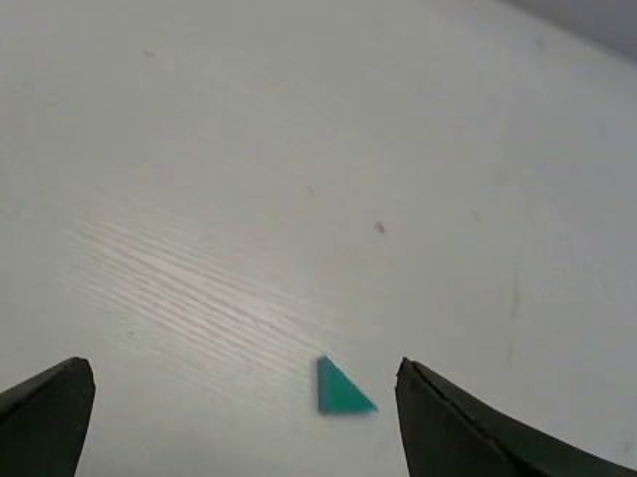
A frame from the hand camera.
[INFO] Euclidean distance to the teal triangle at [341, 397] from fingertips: 21.9 cm
